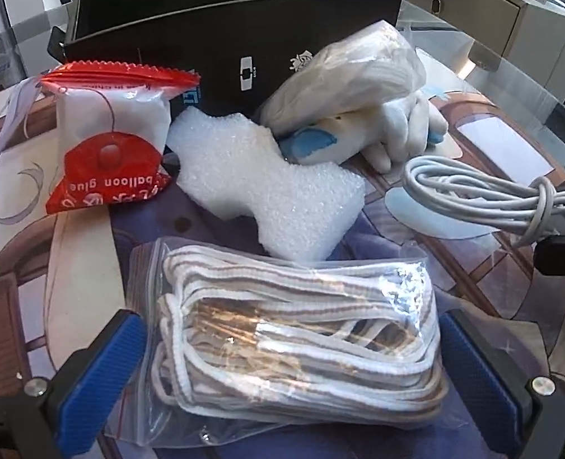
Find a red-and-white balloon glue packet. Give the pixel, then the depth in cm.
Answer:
[108, 137], 11.9 cm

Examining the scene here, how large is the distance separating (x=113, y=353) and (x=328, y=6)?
0.567ft

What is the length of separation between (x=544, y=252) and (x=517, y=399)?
0.073 meters

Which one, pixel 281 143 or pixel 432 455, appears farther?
pixel 281 143

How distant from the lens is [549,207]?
9.8 centimetres

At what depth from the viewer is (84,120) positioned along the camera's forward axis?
0.107 m

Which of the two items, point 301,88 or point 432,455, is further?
point 301,88

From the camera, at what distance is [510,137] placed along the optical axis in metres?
0.202

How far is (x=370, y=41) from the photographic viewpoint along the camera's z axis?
0.107 m

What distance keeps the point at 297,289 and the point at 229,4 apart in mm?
118

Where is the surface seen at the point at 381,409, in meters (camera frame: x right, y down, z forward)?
(0.028, 0.053, 0.088)

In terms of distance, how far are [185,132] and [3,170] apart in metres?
0.131

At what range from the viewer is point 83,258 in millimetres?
132

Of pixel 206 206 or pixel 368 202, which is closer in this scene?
pixel 206 206

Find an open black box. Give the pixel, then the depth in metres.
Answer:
[237,9], 0.125 metres

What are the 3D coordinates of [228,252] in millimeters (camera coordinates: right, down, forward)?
(-18, 8, 115)

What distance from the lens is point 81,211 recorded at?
0.478 feet

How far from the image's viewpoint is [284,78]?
16.9 cm

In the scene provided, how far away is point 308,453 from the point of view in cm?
9.6
